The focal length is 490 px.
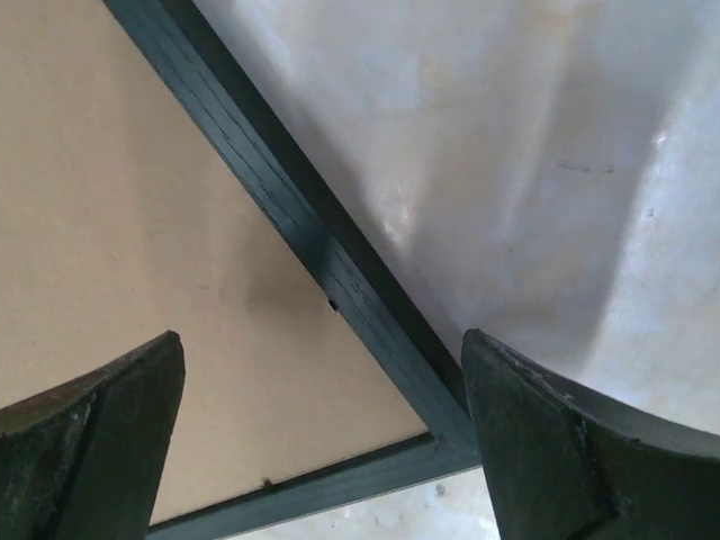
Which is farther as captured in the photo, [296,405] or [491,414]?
[296,405]

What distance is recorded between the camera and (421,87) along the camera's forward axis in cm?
12.6

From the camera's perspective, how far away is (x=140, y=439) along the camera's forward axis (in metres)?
0.109

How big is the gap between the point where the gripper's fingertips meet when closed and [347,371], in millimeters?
26

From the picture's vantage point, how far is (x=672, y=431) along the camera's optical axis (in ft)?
0.258

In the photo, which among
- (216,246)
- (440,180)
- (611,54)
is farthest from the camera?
(216,246)

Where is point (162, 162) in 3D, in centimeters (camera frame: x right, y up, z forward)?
(-6.5, 3.5, 15.7)

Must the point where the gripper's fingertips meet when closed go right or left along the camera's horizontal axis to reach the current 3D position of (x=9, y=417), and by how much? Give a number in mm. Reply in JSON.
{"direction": "left", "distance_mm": 48}

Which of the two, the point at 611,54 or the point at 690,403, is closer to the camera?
the point at 611,54

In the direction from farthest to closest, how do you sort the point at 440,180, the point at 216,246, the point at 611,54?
the point at 216,246
the point at 440,180
the point at 611,54

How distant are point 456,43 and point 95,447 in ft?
0.390

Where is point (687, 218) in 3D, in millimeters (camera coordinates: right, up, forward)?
(80, 12, 122)

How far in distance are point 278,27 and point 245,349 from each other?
0.361ft

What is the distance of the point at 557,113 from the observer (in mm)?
120

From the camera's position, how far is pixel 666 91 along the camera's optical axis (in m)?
0.112

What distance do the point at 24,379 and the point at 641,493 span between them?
0.877ft

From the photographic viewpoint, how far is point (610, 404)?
0.304 feet

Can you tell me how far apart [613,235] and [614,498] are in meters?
0.076

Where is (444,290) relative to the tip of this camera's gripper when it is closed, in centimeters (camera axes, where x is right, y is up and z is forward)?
(3.7, 1.5, 0.0)

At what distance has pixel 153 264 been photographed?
0.580ft

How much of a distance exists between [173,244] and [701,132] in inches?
6.15

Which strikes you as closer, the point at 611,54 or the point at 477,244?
the point at 611,54

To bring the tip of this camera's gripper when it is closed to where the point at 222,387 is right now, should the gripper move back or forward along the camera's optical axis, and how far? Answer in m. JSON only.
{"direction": "forward", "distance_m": 0.044}

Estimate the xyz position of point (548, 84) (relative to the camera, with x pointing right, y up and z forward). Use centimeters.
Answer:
(4.5, 4.4, 11.8)

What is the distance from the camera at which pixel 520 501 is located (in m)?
0.105

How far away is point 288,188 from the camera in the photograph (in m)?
0.138

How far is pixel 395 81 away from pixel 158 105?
0.246 feet
